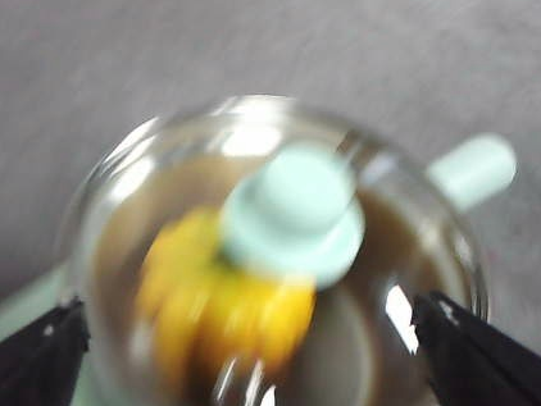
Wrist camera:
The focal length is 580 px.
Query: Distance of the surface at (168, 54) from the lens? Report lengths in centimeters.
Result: Estimated at 49.6 centimeters.
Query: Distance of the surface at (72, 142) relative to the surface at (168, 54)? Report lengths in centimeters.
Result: approx 12.8 centimeters
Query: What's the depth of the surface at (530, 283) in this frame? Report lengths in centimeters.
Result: Estimated at 40.8 centimeters.
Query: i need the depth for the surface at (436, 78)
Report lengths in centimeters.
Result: Roughly 53.2 centimeters.
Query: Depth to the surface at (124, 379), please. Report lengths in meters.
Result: That's 0.188 meters.
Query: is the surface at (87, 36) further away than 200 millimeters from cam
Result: yes
